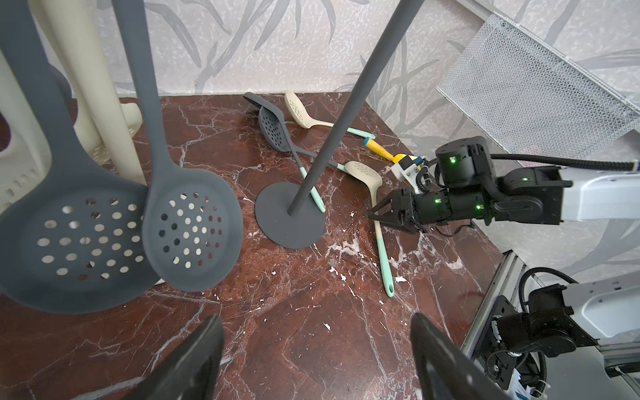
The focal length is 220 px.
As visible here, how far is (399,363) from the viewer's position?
0.363 metres

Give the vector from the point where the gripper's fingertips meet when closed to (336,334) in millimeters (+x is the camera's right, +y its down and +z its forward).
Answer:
(28, 146, 253)

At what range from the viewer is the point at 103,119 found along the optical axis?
0.550 ft

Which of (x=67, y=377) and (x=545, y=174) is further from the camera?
(x=545, y=174)

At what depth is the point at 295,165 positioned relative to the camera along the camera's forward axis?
51.5cm

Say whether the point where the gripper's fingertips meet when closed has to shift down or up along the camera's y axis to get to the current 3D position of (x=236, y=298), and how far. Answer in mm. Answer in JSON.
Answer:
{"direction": "down", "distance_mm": 83}

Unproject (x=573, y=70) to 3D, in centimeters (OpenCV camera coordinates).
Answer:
(57.0, -27.0, 50.2)

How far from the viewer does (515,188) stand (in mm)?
334

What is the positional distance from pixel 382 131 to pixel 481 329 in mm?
577

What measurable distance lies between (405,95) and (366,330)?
0.742 metres

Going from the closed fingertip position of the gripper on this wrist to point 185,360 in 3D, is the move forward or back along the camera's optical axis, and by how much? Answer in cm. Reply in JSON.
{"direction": "back", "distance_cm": 2.6}

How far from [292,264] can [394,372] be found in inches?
8.83

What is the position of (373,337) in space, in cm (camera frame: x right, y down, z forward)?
(9.0, 21.4, 36.9)

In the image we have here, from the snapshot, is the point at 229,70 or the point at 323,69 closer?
the point at 229,70

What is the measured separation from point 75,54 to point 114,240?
0.118 metres

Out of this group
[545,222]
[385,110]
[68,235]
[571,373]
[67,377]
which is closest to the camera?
[68,235]

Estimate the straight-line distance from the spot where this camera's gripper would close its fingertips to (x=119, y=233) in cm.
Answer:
17.4

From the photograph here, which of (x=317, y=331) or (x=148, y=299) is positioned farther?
(x=317, y=331)

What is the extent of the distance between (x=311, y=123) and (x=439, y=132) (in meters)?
0.449

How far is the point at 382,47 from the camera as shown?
227mm

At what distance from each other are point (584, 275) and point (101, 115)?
0.992m

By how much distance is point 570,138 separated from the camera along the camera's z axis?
1.734 feet

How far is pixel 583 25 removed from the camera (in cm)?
49.2

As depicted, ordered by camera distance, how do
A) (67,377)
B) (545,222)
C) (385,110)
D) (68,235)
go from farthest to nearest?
1. (385,110)
2. (545,222)
3. (67,377)
4. (68,235)

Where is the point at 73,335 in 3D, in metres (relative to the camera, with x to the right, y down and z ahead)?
(-0.261, 0.136, 0.238)

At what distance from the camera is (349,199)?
52.8cm

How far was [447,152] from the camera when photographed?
36.3 centimetres
